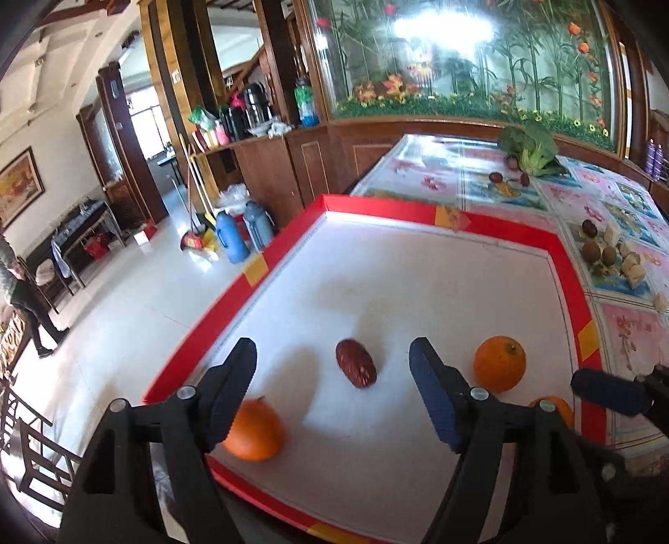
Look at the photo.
The date at x=355, y=369 has a depth from the camera of 13 centimetres.
The range from the camera to the point at x=148, y=117 is 310 centimetres.
The actual distance between the point at x=201, y=93 and the date at x=355, y=369 is close to 216 centimetres.
